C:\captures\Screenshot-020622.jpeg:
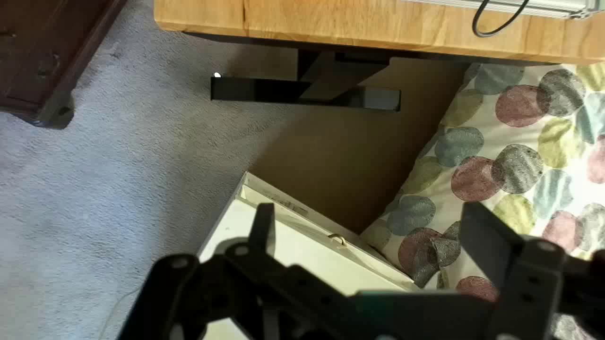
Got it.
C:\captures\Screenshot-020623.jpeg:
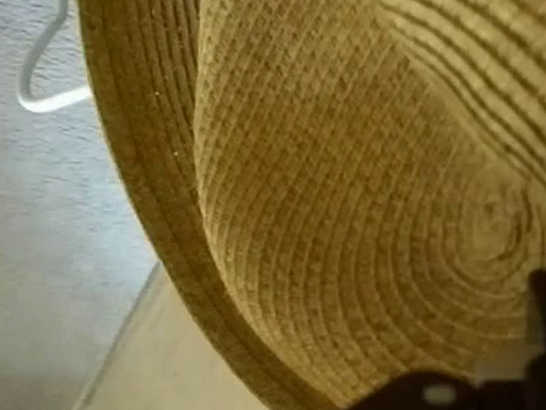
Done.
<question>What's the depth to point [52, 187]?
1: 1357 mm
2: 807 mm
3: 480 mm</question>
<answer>1</answer>
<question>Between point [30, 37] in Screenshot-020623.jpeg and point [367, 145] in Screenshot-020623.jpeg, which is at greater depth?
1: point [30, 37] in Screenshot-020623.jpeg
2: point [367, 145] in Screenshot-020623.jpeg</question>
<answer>1</answer>
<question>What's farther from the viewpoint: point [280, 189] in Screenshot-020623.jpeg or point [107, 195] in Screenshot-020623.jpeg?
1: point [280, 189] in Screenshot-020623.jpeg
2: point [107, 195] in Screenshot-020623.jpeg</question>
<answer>2</answer>
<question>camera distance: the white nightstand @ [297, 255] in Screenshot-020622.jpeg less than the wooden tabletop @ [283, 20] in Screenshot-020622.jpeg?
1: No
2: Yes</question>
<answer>1</answer>
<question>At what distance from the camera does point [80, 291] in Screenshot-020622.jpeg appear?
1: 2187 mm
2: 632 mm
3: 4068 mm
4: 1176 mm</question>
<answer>4</answer>
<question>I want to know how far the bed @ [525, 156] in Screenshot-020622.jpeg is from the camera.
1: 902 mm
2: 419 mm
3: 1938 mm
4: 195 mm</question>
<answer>1</answer>
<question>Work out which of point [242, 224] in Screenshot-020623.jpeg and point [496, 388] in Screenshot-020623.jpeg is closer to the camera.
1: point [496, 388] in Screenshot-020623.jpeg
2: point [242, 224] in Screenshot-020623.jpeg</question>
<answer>1</answer>
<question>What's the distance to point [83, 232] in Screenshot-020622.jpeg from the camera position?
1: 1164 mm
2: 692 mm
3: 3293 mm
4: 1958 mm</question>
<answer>1</answer>
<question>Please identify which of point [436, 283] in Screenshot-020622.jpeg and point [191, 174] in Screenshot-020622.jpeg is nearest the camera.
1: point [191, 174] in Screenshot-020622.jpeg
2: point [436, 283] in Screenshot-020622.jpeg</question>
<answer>2</answer>
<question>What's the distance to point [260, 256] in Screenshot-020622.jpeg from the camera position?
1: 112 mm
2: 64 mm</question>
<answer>1</answer>
